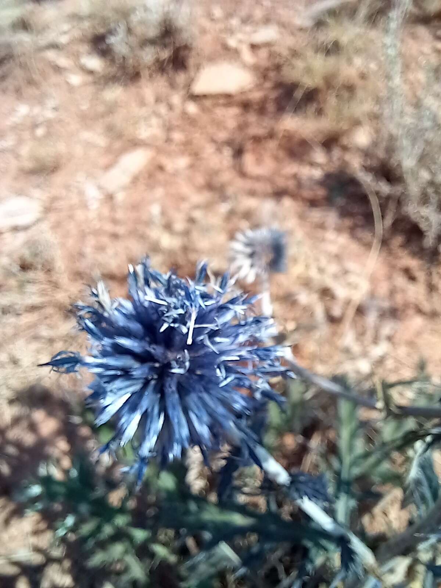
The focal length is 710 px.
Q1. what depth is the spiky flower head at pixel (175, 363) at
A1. Judging by eye, the spiky flower head at pixel (175, 363) is 15.4 cm from the camera.

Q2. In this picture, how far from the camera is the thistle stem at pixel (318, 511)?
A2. The estimated depth of the thistle stem at pixel (318, 511) from the camera is 15.9 cm.

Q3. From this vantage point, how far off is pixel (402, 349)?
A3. Measured from the camera, pixel (402, 349) is 23.7 cm away.

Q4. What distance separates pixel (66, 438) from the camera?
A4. Looking through the camera, pixel (66, 438) is about 22.9 cm away.

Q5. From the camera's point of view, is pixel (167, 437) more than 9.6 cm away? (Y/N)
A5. Y

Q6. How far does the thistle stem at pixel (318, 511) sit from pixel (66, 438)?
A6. The distance separating pixel (66, 438) and the thistle stem at pixel (318, 511) is roughly 10.0 cm.

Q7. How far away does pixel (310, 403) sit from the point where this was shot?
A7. The depth of pixel (310, 403) is 21.9 cm.

